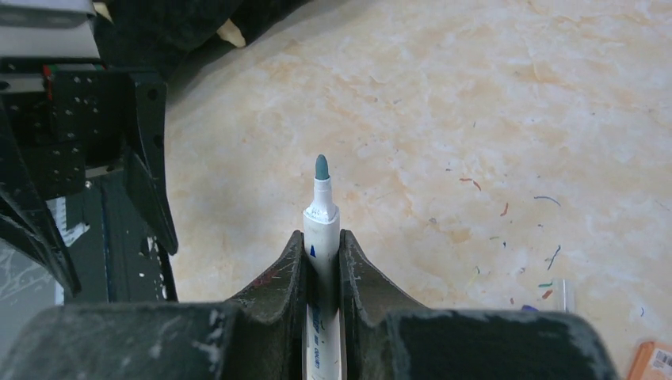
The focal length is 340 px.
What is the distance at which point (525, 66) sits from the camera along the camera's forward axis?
38.1 centimetres

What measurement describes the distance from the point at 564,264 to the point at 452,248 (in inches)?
3.53

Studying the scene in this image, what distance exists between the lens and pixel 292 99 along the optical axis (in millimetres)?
442

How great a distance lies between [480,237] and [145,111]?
0.933ft

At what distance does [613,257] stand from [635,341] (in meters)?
0.063

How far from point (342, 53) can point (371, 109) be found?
0.359 feet

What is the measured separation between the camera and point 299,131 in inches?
16.34

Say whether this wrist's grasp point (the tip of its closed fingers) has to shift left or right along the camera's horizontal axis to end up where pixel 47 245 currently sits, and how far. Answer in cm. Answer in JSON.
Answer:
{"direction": "left", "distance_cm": 15.7}

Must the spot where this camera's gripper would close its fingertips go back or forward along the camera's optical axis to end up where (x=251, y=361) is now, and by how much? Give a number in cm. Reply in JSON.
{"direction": "back", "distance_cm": 10.2}

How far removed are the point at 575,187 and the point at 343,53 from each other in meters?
0.314

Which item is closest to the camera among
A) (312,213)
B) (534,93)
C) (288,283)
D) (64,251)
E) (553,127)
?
(288,283)

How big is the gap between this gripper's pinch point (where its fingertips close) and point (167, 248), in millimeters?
155

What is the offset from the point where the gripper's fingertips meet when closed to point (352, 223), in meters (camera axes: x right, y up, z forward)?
(0.020, -0.011, 0.194)

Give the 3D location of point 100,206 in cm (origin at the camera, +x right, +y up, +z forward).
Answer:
(-29.8, -1.7, 42.8)

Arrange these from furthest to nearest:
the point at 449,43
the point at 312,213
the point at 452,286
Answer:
the point at 449,43 → the point at 452,286 → the point at 312,213

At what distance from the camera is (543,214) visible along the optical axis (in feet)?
0.996

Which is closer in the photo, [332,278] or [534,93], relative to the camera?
[332,278]

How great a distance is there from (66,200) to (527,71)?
59.0cm

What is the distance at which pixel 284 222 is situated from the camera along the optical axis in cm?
36.2

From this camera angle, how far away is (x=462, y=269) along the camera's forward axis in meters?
0.299

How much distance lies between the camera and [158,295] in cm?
35.6

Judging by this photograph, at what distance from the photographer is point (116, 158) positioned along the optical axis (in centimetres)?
26.1

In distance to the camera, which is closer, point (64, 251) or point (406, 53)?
point (64, 251)

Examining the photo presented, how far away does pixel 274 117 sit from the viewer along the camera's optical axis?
0.434 m

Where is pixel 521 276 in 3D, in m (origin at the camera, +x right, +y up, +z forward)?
(0.156, -0.071, 0.285)

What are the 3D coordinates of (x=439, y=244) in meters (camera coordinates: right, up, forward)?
(0.094, -0.047, 0.314)
